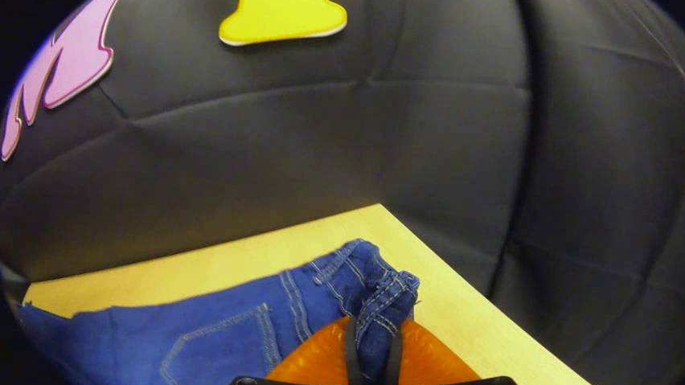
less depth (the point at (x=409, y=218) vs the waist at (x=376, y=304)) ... the waist at (x=376, y=304)
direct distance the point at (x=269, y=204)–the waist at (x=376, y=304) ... 217mm
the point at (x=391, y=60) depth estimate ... 268mm
